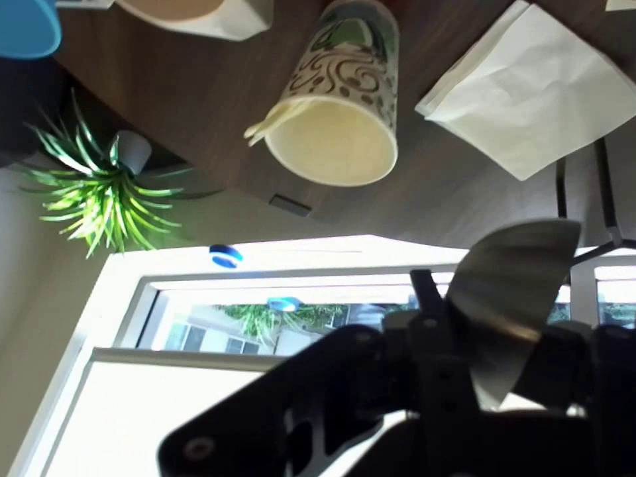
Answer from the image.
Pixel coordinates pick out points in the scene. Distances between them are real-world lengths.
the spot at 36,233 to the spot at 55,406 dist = 0.51 meters
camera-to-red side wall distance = not in this picture
